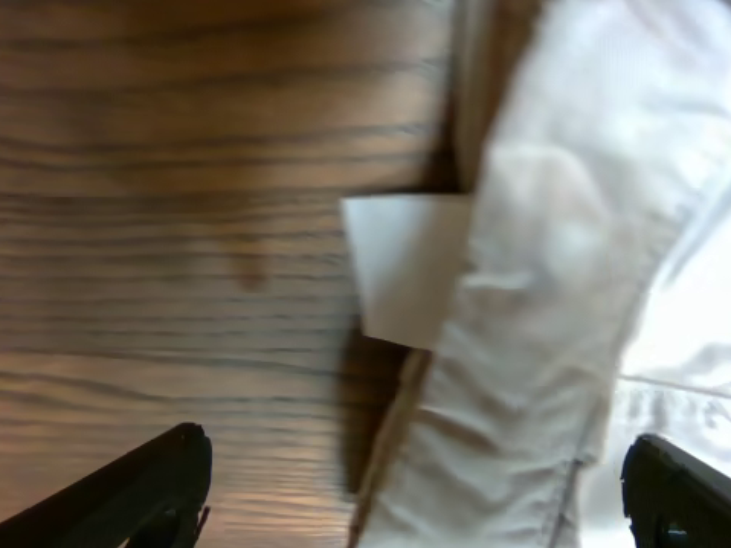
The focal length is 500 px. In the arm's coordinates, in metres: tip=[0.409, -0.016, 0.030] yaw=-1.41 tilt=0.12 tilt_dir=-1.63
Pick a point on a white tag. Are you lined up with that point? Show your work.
White tag: at (406, 267)
Spot straight below the gripper: (401, 342)
Error right in the picture ~ 0.001 m
Error up in the picture ~ 0.021 m
Picture right, in the arm's axes = (cos(yaw), sin(yaw)) = (cos(-1.41), sin(-1.41)) = (0.160, -0.987)
Picture up, in the arm's axes = (-sin(yaw), cos(yaw)) = (0.987, 0.160)
Move = error right * picture right + error up * picture up = 0.001 * (0.160, -0.987) + 0.021 * (0.987, 0.160) = (0.021, 0.002) m
Target = tip + move = (0.409, -0.016) + (0.021, 0.002) = (0.430, -0.014) m
Length of the move = sqrt(0.021**2 + 0.002**2) = 0.021 m
Lined up (within 0.02 m)? 0.021 >= 0.02, so no
